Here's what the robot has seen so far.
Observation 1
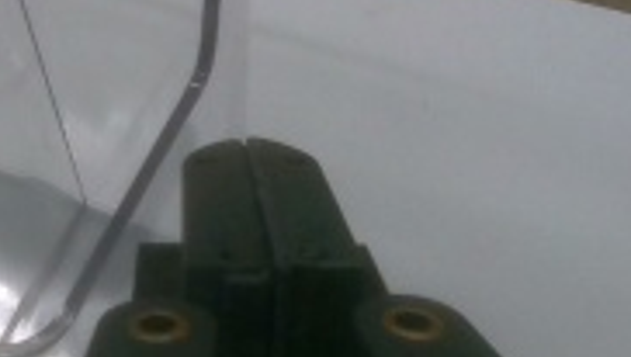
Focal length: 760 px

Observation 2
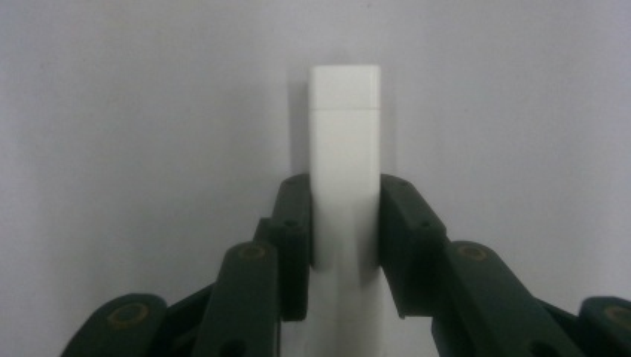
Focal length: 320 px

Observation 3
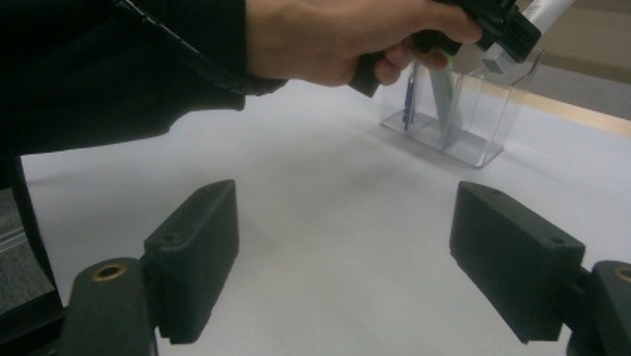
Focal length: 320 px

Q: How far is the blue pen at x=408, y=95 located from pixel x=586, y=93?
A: 1.731 meters
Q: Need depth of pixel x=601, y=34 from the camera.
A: 1.239 meters
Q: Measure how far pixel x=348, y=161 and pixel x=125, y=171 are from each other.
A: 0.224 meters
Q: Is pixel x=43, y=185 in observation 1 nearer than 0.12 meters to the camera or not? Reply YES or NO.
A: NO
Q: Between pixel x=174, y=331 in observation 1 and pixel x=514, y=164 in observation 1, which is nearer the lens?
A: pixel x=174, y=331 in observation 1
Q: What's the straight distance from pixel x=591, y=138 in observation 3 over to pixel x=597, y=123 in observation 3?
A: 0.094 meters
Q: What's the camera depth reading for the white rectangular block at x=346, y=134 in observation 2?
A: 0.076 meters
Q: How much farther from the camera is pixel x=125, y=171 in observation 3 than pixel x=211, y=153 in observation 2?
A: 0.218 meters
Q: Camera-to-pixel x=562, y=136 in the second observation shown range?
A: 0.117 meters
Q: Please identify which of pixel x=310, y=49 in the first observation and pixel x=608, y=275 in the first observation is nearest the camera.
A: pixel x=608, y=275 in the first observation
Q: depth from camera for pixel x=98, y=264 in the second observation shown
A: 0.106 meters
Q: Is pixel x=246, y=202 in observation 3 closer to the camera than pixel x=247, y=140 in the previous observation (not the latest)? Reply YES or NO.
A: NO
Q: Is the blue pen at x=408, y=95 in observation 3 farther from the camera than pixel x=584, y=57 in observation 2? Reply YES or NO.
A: YES
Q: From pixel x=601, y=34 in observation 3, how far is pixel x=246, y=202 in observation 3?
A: 1.612 meters
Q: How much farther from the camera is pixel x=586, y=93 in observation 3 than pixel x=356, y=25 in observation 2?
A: 1.435 meters
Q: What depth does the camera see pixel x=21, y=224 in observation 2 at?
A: 0.101 meters
